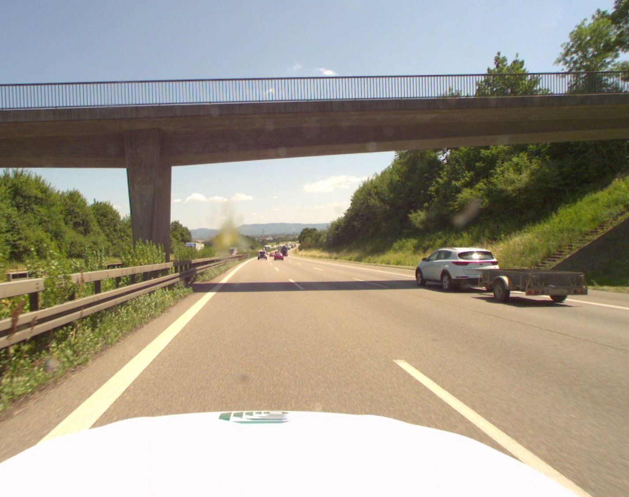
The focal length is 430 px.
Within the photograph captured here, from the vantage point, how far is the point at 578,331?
882 centimetres

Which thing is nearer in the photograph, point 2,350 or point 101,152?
point 2,350

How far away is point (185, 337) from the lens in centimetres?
753

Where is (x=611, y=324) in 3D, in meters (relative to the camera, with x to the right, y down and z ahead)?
(5.77, 1.50, 9.59)

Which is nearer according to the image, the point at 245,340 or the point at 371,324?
the point at 245,340

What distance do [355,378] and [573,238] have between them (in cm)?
2661

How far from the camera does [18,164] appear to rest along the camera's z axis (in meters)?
16.5

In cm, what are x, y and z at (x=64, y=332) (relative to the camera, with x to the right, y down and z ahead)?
(-412, 137, 647)

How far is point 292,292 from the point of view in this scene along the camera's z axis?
1656cm

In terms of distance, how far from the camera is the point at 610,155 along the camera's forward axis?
35250 mm

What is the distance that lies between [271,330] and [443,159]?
200 feet

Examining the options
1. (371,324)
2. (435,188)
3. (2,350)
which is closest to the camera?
(2,350)

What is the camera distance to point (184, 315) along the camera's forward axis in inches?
404

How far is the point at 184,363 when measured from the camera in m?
5.69

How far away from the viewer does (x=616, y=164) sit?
114ft

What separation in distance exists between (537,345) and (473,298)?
712 centimetres

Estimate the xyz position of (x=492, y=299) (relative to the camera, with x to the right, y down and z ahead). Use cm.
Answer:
(536, 156, 1442)

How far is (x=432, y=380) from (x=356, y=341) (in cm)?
225

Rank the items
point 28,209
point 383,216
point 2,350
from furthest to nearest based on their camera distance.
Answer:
point 383,216 → point 28,209 → point 2,350

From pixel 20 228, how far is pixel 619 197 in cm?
5058

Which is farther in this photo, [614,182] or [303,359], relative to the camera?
[614,182]

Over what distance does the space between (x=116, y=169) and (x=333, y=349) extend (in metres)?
15.8

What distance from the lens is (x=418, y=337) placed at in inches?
310
